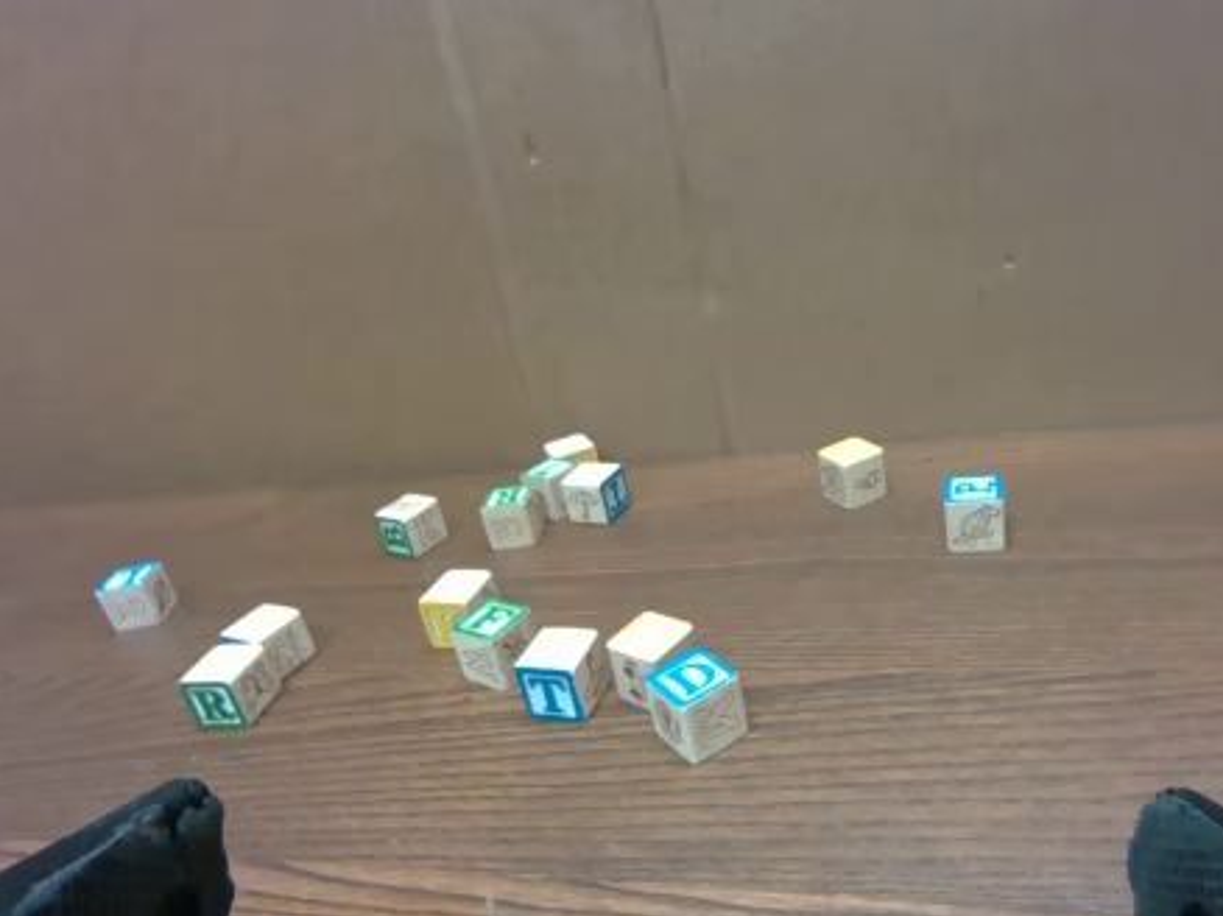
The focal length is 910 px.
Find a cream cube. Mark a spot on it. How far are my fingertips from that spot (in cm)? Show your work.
Where the fingertips would meet: pixel (698, 830), depth: about 9.5 cm
Cream cube: pixel (657, 632), depth: about 40.8 cm
Forward = object depth - fingertip depth = 40.8 - 9.5 = 31.3 cm
Right of the fingertips: about -1.9 cm
Down from the fingertips: about 2.6 cm
Total distance = sqrt(forward^2 + right^2 + down^2) = sqrt(31.3^2 + (-1.9)^2 + 2.6^2) = 31.5 cm
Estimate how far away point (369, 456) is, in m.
0.756
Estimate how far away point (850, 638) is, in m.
0.430
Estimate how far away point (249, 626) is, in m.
0.484
